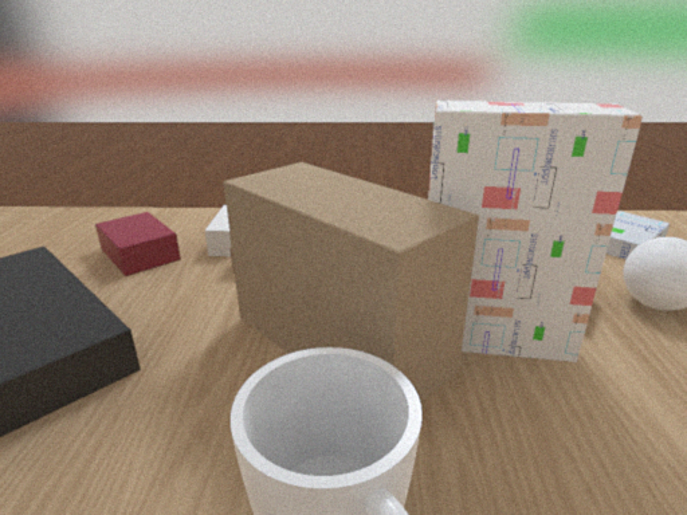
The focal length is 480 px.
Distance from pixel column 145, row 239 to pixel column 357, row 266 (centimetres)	26.5 centimetres
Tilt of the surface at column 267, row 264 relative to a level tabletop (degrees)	90 degrees
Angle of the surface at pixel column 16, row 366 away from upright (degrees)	89 degrees
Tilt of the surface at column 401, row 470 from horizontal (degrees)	87 degrees
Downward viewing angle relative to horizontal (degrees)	27 degrees
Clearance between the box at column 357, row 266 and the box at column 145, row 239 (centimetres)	12.6 centimetres
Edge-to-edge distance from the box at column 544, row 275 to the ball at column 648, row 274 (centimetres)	6.7 centimetres
